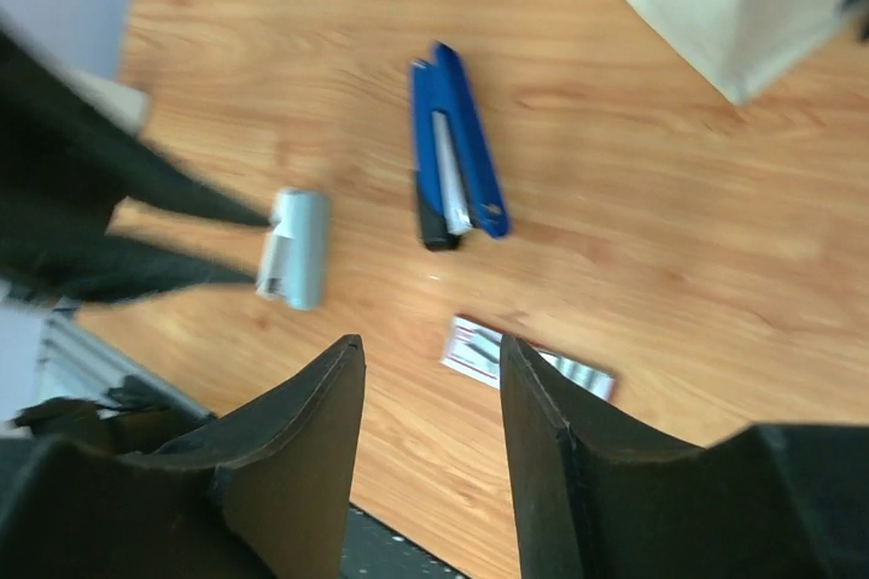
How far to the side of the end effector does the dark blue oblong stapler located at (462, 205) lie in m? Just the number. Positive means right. +0.029
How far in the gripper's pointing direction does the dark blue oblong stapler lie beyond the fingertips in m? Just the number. 0.204
